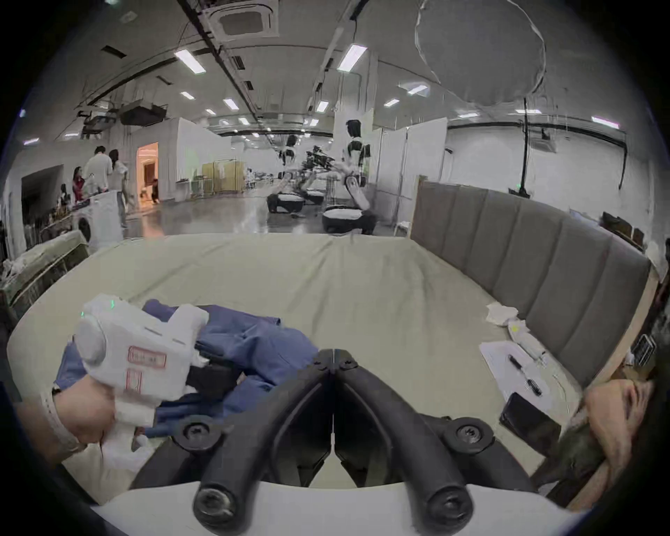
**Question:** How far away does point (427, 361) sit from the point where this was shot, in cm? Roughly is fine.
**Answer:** About 33 centimeters.

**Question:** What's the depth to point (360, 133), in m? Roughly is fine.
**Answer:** Its depth is about 2.19 meters.

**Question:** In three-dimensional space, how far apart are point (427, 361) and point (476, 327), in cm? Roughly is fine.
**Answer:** approx 21 centimeters

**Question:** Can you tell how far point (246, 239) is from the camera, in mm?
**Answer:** The depth is 875 millimeters.

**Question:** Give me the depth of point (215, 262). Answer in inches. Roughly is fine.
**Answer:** Maybe 25 inches.

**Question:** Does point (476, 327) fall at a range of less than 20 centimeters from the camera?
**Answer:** No

